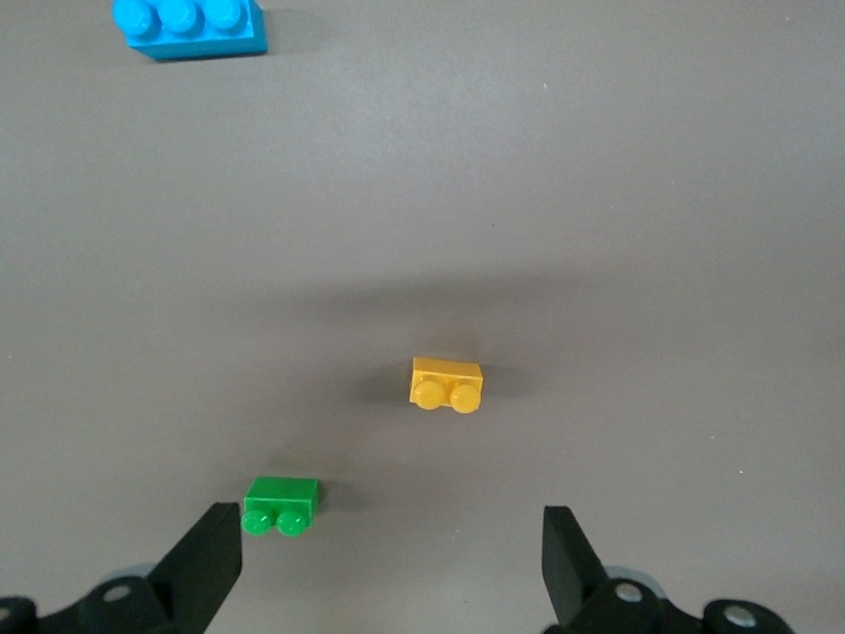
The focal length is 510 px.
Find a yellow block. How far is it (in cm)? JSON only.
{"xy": [450, 383], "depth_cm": 45.1}
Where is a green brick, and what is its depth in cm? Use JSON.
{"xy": [283, 502], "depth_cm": 47.6}
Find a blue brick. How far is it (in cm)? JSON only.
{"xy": [168, 29], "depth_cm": 37.2}
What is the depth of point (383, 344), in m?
0.478
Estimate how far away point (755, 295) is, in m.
0.479
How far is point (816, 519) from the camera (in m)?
0.547
